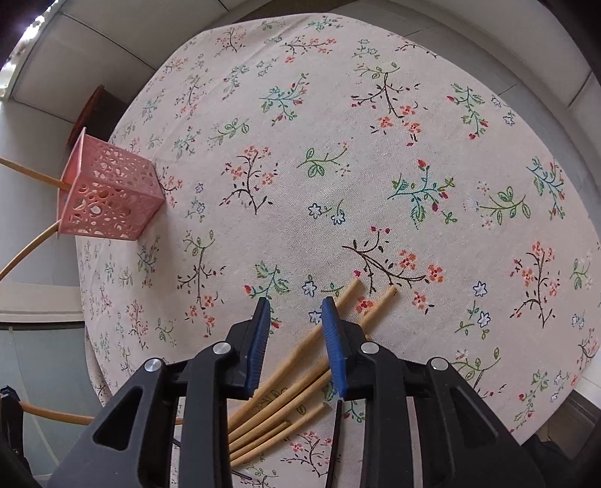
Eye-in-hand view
### Estimate how far from the lens the floral cloth at (376, 169) is. I need it in cm. Number only.
13.1

### Does the thin black stick at (334, 443) lie beyond 20 cm of the camera? True or false?
false

### In this picture, how far from the camera is point (154, 356) in cm? Number only.
19.0

### What distance separates point (375, 272) from the camera in cm? Number only.
12.6

### Not the pixel distance, the real one: how far is the floral cloth at (376, 169) from the thin black stick at (334, 443) in cm? Number only.
18.8

### How far is point (205, 311) located from point (377, 338) in cm? Number only.
12.7

